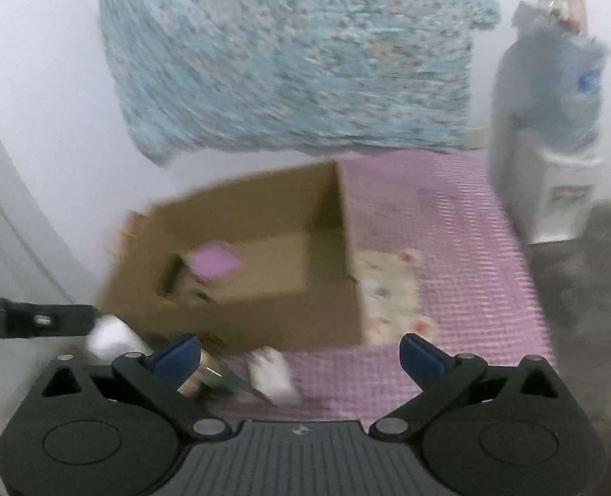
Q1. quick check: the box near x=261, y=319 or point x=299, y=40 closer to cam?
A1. The box near x=261, y=319.

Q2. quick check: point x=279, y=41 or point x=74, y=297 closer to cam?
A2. Point x=279, y=41.

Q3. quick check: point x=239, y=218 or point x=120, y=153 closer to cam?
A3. Point x=239, y=218.

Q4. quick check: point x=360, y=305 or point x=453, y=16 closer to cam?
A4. Point x=360, y=305.

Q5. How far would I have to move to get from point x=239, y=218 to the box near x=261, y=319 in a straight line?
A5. About 0.22 m.

